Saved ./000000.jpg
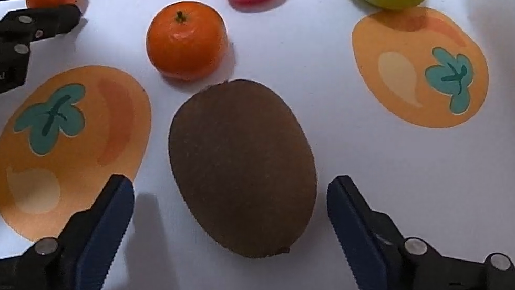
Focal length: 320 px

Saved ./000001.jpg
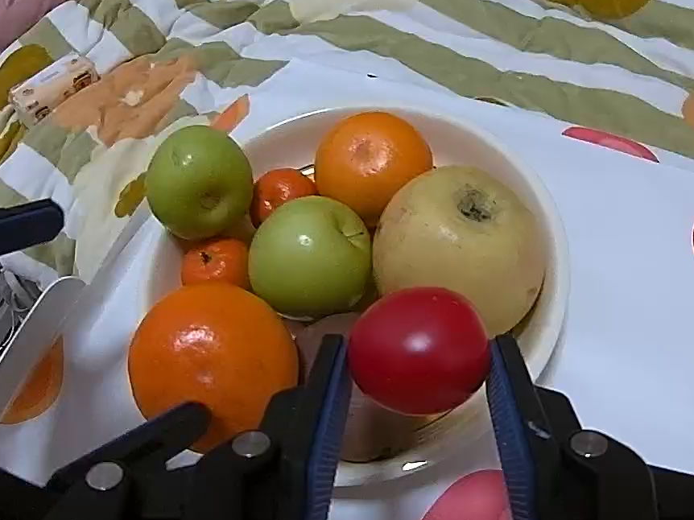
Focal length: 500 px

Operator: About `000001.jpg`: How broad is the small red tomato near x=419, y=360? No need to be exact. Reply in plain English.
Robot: My estimate is 0.03 m.
